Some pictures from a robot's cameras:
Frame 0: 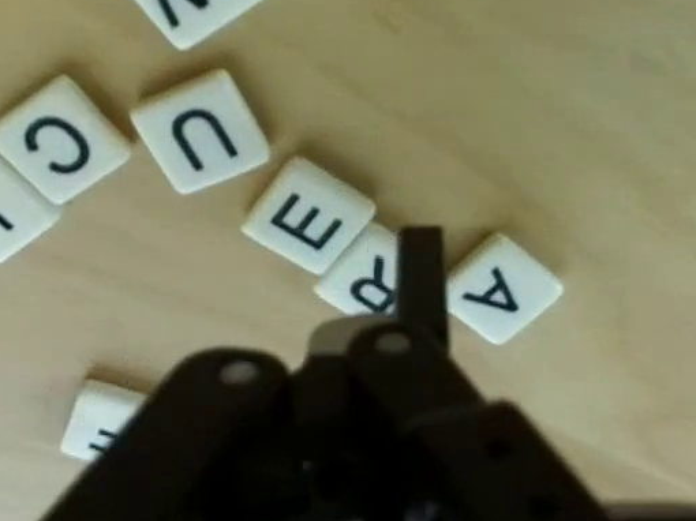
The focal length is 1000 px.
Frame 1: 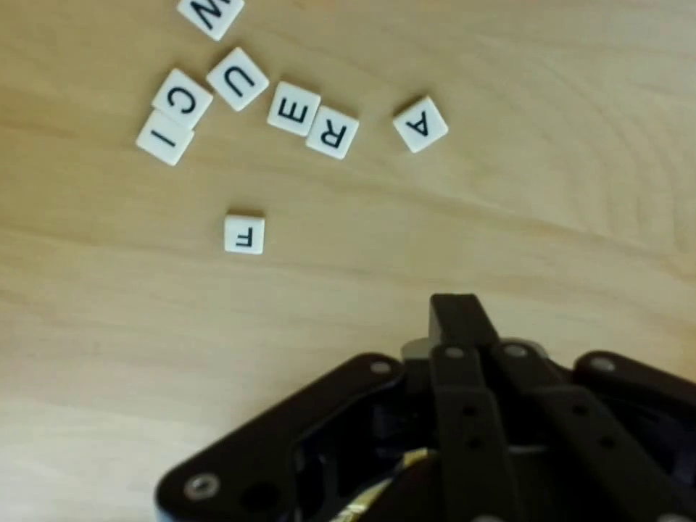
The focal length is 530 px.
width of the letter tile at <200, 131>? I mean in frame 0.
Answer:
0.02 m
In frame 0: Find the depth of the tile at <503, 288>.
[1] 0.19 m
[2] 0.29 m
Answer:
1
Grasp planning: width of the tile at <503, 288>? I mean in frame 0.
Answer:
0.02 m
